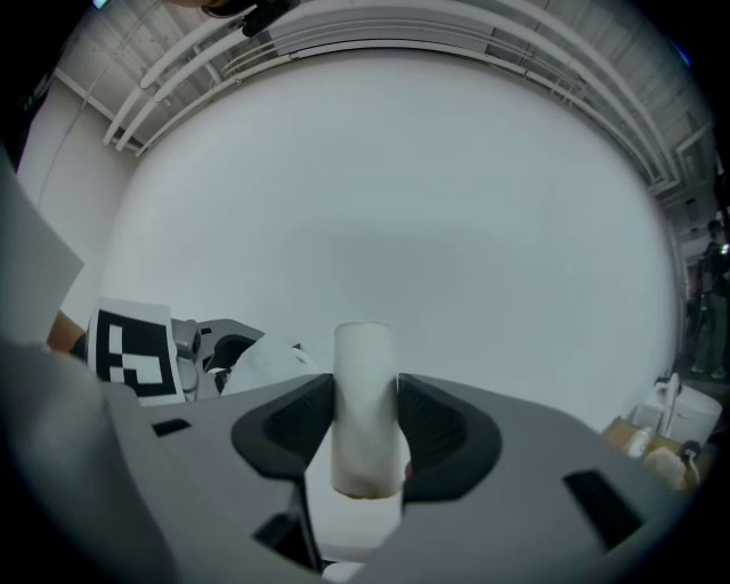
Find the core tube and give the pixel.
<366, 382>

